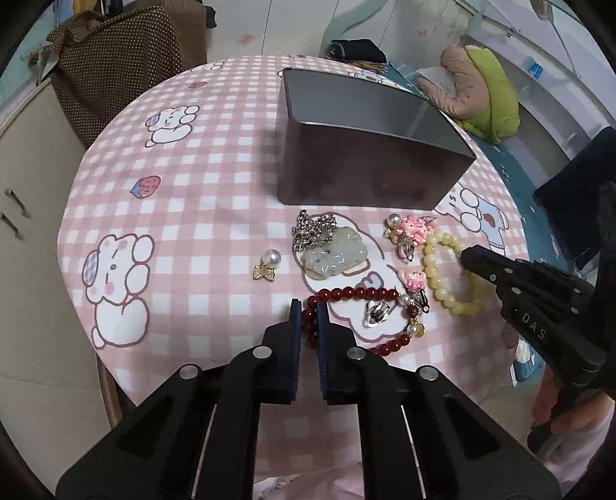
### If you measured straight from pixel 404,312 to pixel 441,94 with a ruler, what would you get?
152.2 centimeters

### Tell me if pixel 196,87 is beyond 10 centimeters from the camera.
yep

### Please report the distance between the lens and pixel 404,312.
14.3 centimeters

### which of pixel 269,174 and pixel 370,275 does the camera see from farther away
pixel 269,174

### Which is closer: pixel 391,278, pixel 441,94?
pixel 391,278

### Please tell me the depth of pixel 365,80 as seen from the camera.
16.5 centimeters

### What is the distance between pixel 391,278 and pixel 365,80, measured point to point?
16.8 centimeters

